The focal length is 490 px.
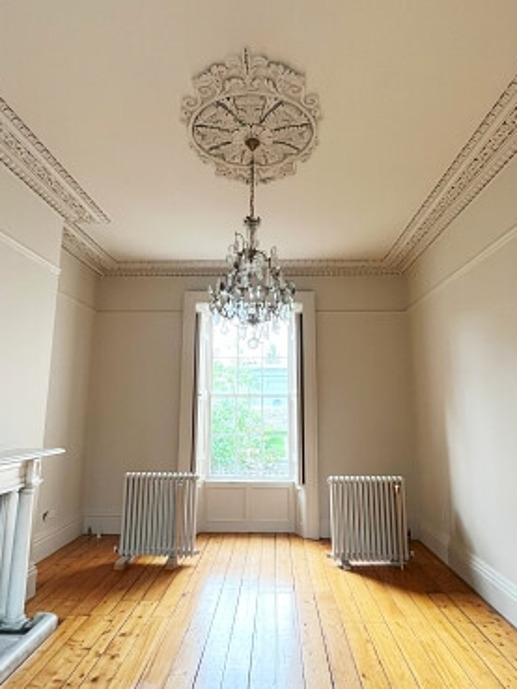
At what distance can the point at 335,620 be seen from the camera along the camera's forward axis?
324 cm

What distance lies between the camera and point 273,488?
550 cm

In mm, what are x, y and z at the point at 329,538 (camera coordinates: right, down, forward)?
(750, 2024, 5255)

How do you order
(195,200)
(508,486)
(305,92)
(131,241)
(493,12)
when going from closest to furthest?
(493,12)
(305,92)
(508,486)
(195,200)
(131,241)

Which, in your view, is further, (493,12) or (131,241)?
(131,241)

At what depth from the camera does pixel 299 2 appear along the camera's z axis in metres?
1.99

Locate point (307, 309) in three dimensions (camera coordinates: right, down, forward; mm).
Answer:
(561, -425, 5581)

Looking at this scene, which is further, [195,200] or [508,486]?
[195,200]

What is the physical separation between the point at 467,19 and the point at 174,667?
3445mm

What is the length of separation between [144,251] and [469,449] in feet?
11.9

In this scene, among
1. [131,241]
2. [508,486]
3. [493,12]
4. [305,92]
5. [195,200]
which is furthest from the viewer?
[131,241]

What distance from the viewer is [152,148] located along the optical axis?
311cm

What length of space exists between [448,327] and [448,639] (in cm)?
234

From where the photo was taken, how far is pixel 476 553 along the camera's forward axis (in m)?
3.75

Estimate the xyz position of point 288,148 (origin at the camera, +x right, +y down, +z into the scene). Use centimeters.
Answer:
(19, -126, 304)

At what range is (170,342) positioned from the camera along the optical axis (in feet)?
18.3

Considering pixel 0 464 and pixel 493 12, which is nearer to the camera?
pixel 493 12

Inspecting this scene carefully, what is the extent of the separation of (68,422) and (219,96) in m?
3.63

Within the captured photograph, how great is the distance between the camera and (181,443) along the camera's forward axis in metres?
5.34

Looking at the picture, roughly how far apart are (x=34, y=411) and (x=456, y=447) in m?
3.35

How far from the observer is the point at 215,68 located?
2.36 metres

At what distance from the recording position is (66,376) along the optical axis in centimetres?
490

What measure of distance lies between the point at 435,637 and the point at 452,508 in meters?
1.41
